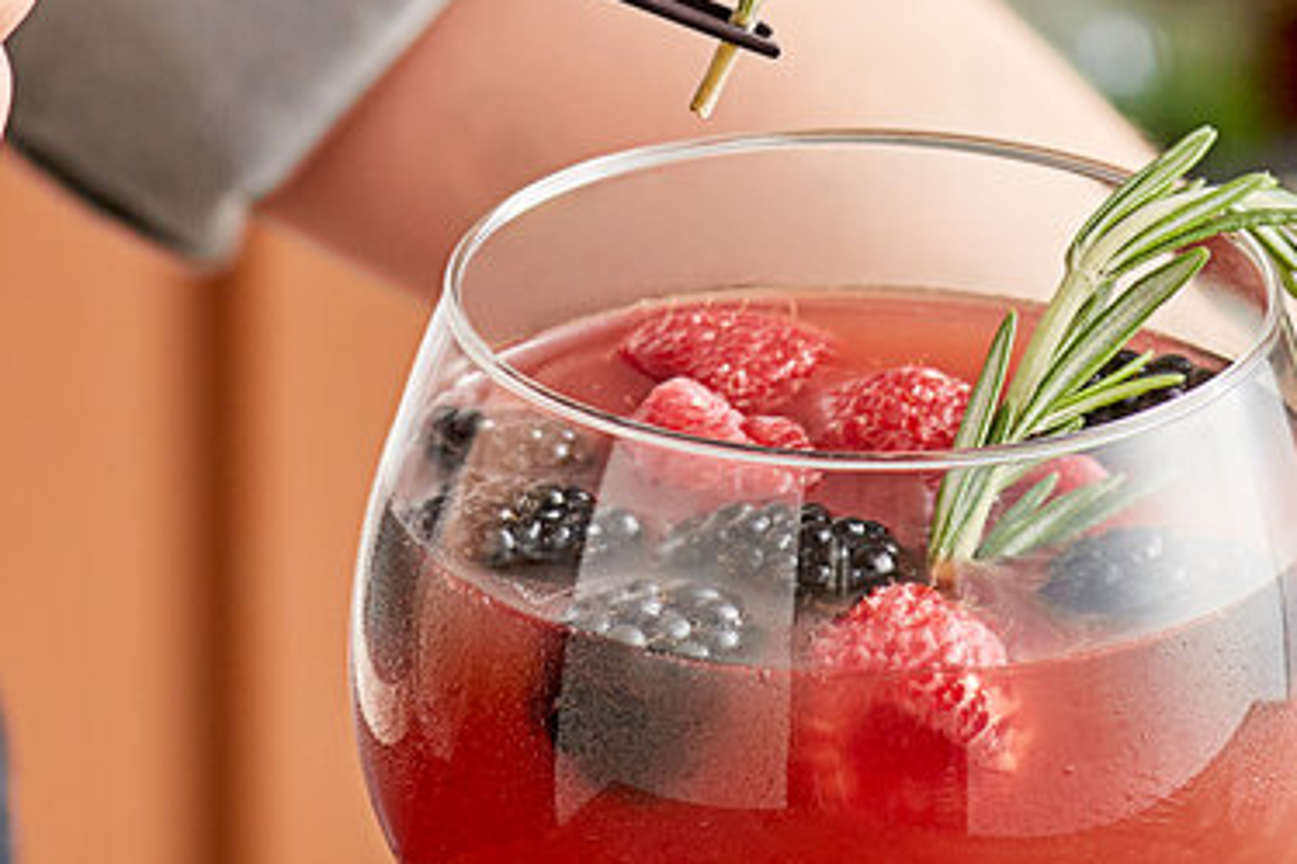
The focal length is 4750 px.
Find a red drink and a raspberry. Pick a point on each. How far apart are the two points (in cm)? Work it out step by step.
Red drink: pixel (830, 782), depth ≈ 50.4 cm
Raspberry: pixel (729, 352), depth ≈ 54.9 cm
Difference in the image plane ≈ 4.5 cm
Depth difference = 54.9 − 50.4 = 4.5 cm
Distance = √(difference in the image plane² + depth difference²) = √(4.5² + 4.5²) = 6.4 cm
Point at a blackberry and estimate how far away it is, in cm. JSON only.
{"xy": [792, 549], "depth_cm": 50.1}
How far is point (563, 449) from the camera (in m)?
0.516
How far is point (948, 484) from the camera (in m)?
0.495
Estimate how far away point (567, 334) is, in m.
0.558
